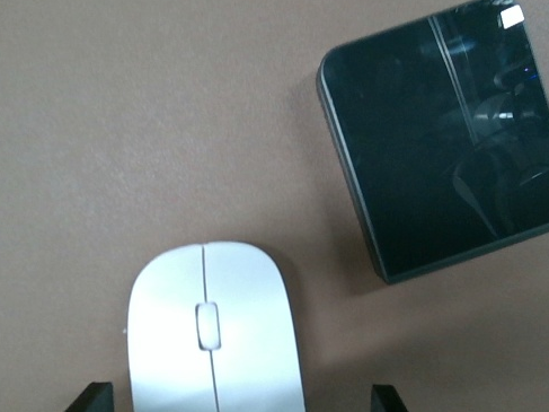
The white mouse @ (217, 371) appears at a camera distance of 143 mm.
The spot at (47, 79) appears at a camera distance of 163 mm.
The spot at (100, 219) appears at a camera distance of 165 mm.
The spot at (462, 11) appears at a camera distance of 146 mm.
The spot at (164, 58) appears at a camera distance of 164 mm.
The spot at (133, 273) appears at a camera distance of 165 mm.
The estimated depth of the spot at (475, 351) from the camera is 167 mm.
